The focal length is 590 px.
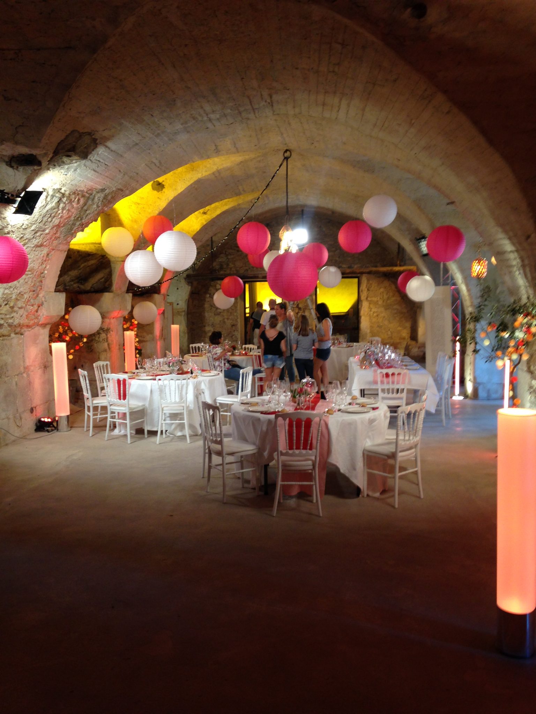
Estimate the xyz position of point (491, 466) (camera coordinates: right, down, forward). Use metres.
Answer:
(2.28, 1.12, 6.02)

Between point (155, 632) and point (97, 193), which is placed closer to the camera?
point (155, 632)

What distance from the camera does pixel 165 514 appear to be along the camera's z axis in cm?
477

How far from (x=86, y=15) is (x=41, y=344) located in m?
4.87

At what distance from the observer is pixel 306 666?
2.73 m

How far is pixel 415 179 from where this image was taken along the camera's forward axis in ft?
31.9

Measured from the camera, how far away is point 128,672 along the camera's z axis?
2.71m

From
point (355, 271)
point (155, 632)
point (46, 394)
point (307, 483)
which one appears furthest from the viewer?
point (355, 271)

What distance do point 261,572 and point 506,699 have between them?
1.62m

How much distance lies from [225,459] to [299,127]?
488 cm

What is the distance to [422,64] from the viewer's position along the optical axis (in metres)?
4.77

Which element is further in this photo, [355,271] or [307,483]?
[355,271]

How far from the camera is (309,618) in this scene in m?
3.16

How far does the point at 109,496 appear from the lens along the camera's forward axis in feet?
17.2

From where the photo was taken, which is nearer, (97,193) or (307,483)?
(307,483)

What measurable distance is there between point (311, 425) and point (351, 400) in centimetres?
94

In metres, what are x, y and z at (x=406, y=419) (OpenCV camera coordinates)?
(1.09, 0.49, 4.68)

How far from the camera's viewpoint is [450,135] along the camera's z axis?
551cm

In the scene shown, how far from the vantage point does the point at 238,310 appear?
16969mm

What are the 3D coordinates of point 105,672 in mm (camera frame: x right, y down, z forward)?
(-742, 1446, 2711)

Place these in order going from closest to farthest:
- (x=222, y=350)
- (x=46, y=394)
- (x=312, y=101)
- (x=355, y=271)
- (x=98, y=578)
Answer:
(x=98, y=578), (x=312, y=101), (x=46, y=394), (x=222, y=350), (x=355, y=271)

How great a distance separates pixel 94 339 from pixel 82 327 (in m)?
2.46

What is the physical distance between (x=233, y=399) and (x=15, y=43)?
4589 mm
